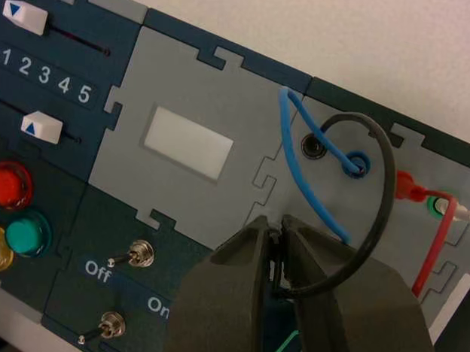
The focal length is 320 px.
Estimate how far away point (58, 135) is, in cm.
18.9
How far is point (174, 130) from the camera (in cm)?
18.0
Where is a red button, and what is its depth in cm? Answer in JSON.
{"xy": [7, 182], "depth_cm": 19.8}
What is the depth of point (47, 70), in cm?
19.1
